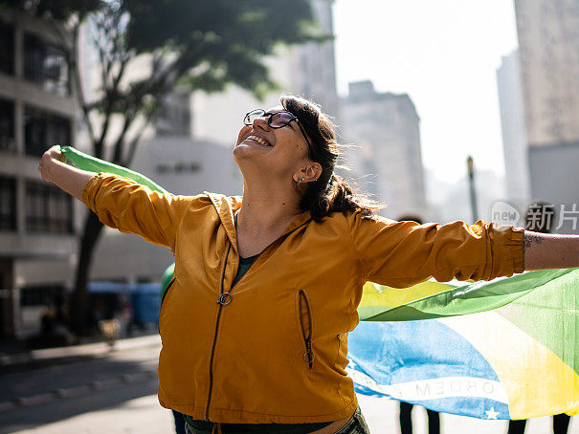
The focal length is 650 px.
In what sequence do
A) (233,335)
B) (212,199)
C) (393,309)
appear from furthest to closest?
(393,309) → (212,199) → (233,335)

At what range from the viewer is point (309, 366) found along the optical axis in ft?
6.82

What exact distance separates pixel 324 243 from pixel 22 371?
18018mm

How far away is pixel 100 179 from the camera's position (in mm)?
2638

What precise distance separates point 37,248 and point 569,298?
29992 millimetres

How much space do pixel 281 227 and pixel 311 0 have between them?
2306 centimetres

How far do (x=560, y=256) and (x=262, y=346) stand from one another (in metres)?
0.97

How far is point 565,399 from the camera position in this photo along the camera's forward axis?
9.58 feet

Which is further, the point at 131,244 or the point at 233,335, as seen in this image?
the point at 131,244

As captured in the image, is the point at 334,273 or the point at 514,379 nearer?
the point at 334,273

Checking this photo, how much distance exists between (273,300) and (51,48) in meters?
32.3

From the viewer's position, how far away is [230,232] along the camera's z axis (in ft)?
7.60

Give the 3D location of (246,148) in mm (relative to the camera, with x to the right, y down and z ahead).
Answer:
(-155, -247, 2365)

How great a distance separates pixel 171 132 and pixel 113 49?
30.6 m

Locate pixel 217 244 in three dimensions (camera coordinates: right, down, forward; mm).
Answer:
(-249, 95, 2288)

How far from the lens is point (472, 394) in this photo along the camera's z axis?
3.30m

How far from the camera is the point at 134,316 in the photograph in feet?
114

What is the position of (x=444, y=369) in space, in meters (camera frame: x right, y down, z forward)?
(0.82, 0.80, 3.41)

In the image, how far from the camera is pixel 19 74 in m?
29.1

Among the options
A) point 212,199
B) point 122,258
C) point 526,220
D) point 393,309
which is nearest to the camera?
point 212,199

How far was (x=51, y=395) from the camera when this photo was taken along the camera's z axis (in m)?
12.4

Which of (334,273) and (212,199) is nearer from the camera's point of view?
(334,273)

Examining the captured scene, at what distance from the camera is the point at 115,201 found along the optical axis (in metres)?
2.54
